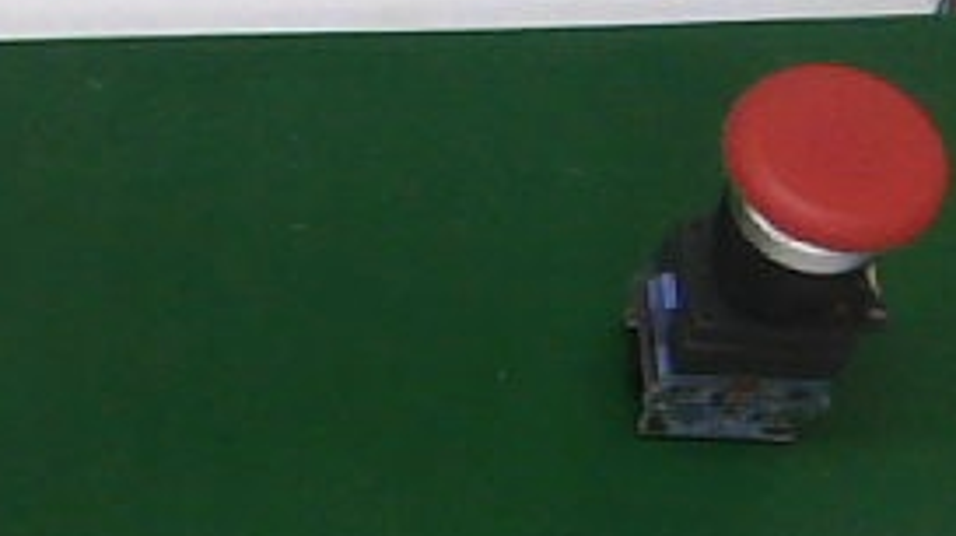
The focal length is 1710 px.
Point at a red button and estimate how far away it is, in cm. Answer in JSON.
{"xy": [835, 155], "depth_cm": 29.0}
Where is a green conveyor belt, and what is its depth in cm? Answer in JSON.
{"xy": [57, 352], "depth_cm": 33.6}
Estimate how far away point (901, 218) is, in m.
0.286
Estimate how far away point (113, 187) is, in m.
0.356
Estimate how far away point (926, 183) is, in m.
0.289
